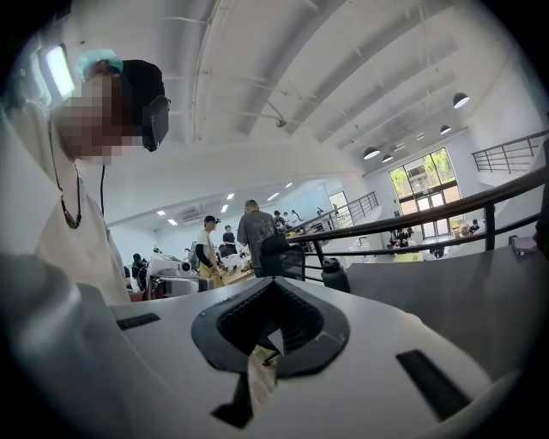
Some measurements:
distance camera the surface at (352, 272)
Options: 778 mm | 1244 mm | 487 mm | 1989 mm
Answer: 487 mm
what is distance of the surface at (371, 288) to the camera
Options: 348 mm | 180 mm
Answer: 348 mm
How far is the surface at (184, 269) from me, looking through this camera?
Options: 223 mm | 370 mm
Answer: 223 mm
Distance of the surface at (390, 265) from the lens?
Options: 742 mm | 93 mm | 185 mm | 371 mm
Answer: 371 mm
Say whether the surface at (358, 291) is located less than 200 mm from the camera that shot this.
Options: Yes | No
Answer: No
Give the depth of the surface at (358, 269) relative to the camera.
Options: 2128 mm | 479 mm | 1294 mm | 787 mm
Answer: 479 mm
